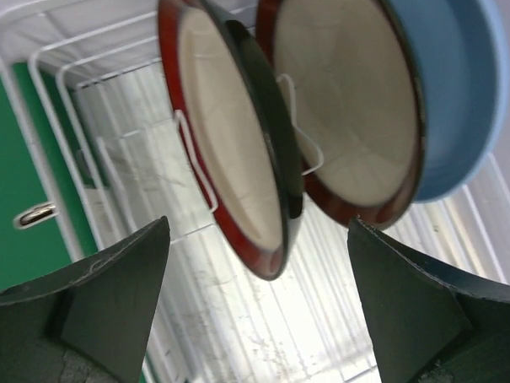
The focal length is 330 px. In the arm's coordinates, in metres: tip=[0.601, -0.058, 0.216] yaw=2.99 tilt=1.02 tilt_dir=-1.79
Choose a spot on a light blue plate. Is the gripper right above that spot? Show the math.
Light blue plate: pixel (449, 16)
Spot straight below the gripper: (241, 229)
Error right in the picture ≈ 0.110 m
Error up in the picture ≈ 0.117 m
Picture right, in the arm's axes = (cos(yaw), sin(yaw)) = (cos(2.99), sin(2.99)) = (-0.989, 0.151)
Picture up, in the arm's axes = (-sin(yaw), cos(yaw)) = (-0.151, -0.989)
Move = error right · picture right + error up · picture up = 0.110 · (-0.989, 0.151) + 0.117 · (-0.151, -0.989) = (-0.126, -0.099) m
Target = tip + move = (0.601, -0.058) + (-0.126, -0.099) = (0.475, -0.157) m
Length of the move = √((-0.126)² + (-0.099)²) = 0.160 m
Lined up (within 0.02 m)? 0.160 ≥ 0.02, so no
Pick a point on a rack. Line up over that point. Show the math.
Rack: pixel (228, 326)
Spot straight below the gripper: (241, 229)
Error right in the picture ≈ -0.011 m
Error up in the picture ≈ -0.096 m
Picture right, in the arm's axes = (cos(yaw), sin(yaw)) = (cos(2.99), sin(2.99)) = (-0.989, 0.151)
Picture up, in the arm's axes = (-sin(yaw), cos(yaw)) = (-0.151, -0.989)
Move = error right · picture right + error up · picture up = -0.011 · (-0.989, 0.151) + (-0.096) · (-0.151, -0.989) = (0.025, 0.093) m
Target = tip + move = (0.601, -0.058) + (0.025, 0.093) = (0.626, 0.035) m
Length of the move = √(0.025² + 0.093²) = 0.096 m
Lined up before the move (within 0.02 m)? 0.096 ≥ 0.02, so no
